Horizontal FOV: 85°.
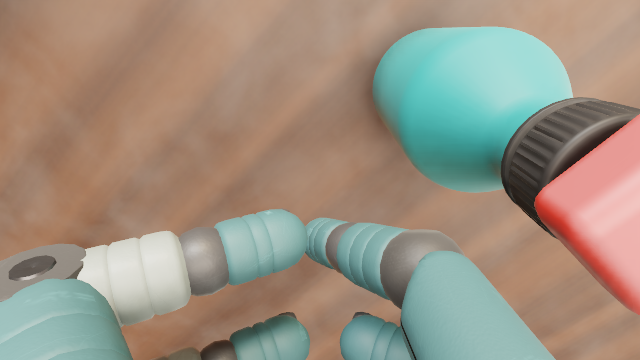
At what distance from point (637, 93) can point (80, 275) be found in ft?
0.830

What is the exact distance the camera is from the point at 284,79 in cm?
18.4

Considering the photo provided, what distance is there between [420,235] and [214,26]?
0.495 ft

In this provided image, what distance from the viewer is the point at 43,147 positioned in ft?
0.650

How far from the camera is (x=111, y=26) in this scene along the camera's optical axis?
0.174 meters

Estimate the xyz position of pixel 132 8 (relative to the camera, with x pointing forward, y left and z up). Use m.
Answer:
(0.171, 0.091, 0.083)

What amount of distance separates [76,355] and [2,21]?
0.202 m

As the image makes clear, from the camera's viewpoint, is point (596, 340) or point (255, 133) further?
point (596, 340)

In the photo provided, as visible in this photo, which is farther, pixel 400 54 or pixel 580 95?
pixel 580 95

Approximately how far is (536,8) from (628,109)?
137mm

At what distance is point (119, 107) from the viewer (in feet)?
0.621

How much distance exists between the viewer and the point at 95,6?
17.0 centimetres

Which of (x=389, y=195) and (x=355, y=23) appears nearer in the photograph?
(x=355, y=23)

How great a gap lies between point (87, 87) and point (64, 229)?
0.307 ft

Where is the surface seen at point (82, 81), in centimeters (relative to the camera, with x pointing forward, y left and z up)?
(18.4, 12.4, 5.1)

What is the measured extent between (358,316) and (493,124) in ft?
0.227

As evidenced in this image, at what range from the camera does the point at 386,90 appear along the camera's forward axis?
14.5cm

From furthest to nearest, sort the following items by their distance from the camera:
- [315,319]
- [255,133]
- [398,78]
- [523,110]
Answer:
[315,319] > [255,133] > [398,78] > [523,110]

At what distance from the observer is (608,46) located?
177 millimetres

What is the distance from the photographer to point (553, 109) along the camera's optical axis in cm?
7.3

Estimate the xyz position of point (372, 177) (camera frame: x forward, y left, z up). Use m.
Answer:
(0.205, -0.031, 0.001)

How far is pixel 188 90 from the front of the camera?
186mm

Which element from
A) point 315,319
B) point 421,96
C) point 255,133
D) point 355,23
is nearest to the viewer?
point 421,96
